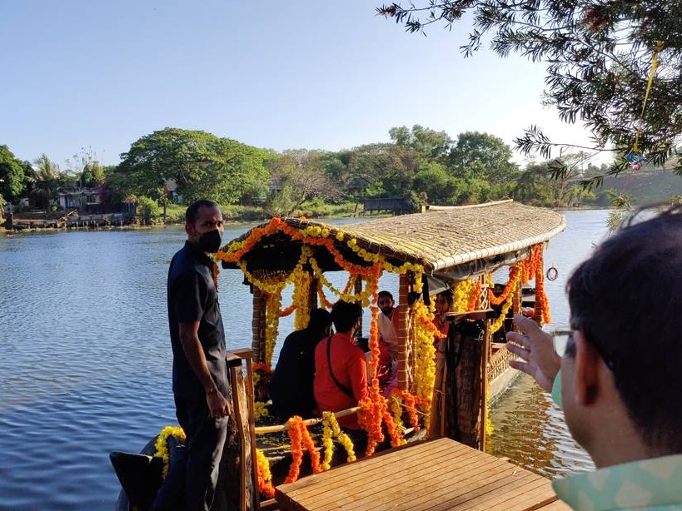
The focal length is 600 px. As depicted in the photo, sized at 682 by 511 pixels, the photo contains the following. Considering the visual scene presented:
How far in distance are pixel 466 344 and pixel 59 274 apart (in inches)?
923

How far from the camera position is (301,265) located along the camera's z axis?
20.4 ft

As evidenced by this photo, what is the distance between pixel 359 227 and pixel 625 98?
9.59ft

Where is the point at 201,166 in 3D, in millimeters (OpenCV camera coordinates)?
(-12086, -7792, 52512)

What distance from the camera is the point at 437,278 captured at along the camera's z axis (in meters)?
6.00

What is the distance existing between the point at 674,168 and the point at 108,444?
25.4 feet

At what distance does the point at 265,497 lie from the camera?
433 cm

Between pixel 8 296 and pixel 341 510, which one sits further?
pixel 8 296

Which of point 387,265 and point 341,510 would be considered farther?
point 387,265

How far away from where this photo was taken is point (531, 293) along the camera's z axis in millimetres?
13814

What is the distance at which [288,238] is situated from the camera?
629 centimetres

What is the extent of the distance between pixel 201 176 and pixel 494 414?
4695 cm

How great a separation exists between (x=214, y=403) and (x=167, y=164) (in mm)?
50677

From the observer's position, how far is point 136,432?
8.83 metres

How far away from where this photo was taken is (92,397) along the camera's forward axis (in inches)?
402

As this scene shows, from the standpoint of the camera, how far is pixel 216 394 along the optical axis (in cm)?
349

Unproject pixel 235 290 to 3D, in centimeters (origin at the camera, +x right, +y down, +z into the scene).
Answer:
(-363, 121, 2071)

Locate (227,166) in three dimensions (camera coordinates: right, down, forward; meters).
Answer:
(-9.98, -7.83, 53.20)

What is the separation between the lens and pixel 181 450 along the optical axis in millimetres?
3682

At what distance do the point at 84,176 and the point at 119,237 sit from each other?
20431mm

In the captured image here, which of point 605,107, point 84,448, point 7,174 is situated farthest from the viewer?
point 7,174

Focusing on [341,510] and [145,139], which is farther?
[145,139]

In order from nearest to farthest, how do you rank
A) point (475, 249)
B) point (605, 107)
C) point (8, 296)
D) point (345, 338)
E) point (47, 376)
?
point (605, 107) < point (345, 338) < point (475, 249) < point (47, 376) < point (8, 296)
